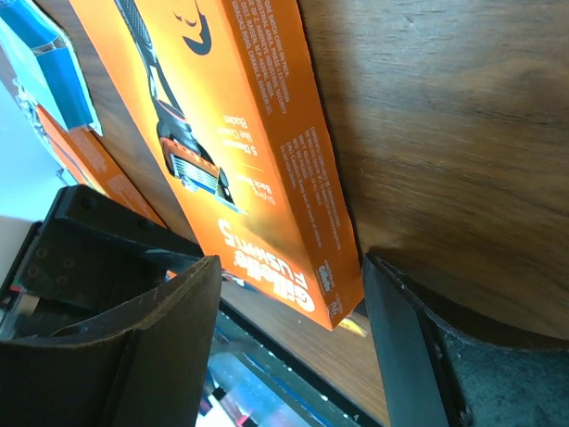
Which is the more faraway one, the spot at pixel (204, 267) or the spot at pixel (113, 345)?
spot at pixel (204, 267)
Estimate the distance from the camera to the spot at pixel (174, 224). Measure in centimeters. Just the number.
33.3
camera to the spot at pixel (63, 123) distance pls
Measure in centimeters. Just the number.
30.3
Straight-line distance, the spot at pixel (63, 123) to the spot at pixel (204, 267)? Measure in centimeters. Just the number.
25.2
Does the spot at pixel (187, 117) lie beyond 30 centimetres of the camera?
no
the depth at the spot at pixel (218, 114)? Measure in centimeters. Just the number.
12.0
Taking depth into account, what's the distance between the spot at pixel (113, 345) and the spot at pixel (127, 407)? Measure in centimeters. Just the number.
1.5
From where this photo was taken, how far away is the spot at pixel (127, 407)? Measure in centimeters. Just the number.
6.9
